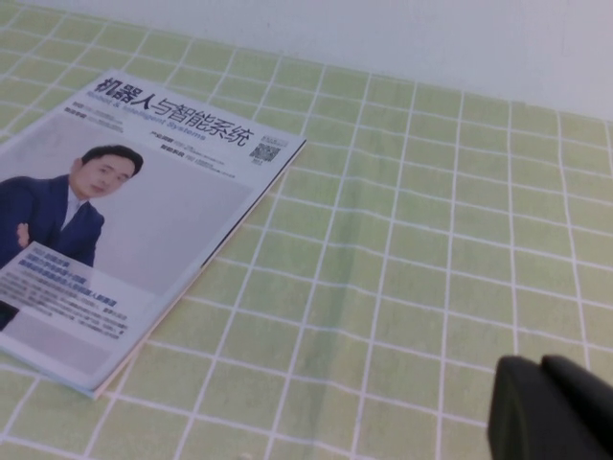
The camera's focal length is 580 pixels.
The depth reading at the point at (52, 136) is 49.2 cm.
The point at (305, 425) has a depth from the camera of 34.0 cm.
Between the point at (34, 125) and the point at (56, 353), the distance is 23.5 cm.
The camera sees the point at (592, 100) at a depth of 58.3 cm.
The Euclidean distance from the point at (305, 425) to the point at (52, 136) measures 32.6 cm.
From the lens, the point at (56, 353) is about 35.5 cm away.
